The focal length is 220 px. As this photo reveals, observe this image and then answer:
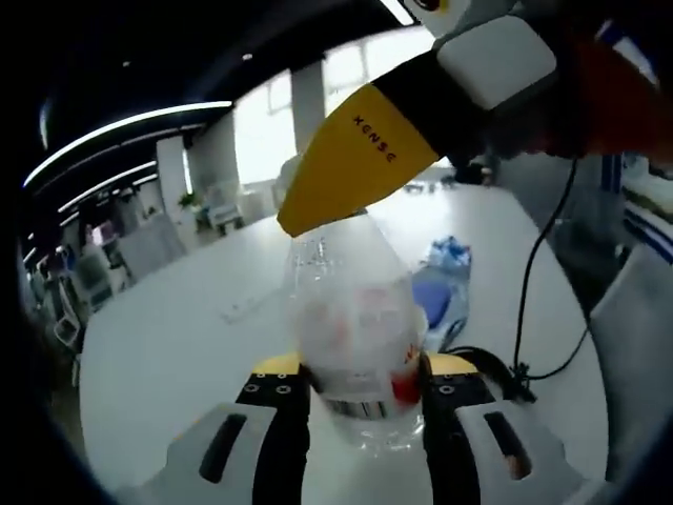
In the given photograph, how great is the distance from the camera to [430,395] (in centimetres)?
7.2

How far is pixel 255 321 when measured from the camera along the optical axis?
0.34 meters

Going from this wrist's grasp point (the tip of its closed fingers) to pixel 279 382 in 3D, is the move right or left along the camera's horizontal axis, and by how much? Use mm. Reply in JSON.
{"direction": "left", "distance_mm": 30}

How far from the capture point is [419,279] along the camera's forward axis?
382mm

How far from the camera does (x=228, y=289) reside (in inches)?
17.34

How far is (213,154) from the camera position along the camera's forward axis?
3.87 m

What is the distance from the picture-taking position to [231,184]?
8.291 feet

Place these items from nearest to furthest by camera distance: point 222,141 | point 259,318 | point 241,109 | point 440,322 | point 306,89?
point 440,322, point 259,318, point 306,89, point 241,109, point 222,141

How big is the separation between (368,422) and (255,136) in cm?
421.0

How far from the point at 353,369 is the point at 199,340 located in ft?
1.17

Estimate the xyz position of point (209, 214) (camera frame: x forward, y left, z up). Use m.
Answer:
(2.328, 1.873, 0.574)

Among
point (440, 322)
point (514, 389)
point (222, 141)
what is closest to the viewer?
point (514, 389)

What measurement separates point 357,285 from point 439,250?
438 mm

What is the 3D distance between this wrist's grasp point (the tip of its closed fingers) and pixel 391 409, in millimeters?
45

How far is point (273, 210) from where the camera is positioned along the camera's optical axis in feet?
10.25

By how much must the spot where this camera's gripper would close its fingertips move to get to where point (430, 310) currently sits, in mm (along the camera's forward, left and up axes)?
(186, -108, -25)

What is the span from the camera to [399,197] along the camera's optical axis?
3.831ft

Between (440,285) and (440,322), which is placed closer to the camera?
(440,322)

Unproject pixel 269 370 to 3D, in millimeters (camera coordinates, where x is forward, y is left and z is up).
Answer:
(87, 40, -50)

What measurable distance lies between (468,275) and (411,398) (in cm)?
36.3

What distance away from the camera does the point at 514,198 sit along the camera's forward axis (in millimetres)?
1080

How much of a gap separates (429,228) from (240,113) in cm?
435.1

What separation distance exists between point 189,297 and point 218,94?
451.6 centimetres

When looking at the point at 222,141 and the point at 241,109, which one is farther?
the point at 222,141

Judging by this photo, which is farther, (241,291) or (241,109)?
(241,109)

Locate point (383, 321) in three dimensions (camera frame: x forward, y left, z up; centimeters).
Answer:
(8.1, -0.9, -2.3)

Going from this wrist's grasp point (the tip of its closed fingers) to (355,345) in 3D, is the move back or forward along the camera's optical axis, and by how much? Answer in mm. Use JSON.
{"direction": "back", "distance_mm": 45}
